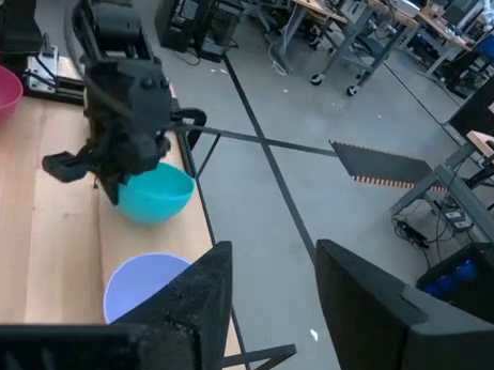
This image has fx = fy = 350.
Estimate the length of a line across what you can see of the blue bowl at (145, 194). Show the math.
True size ~ 13.0 cm
Edge pixels: (121, 211), (191, 177)
Apparent size = sqrt((191 - 121)**2 + (211 - 177)**2) = 78 px
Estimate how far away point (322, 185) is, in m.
2.537
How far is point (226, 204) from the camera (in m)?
1.986
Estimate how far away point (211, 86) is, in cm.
279.3
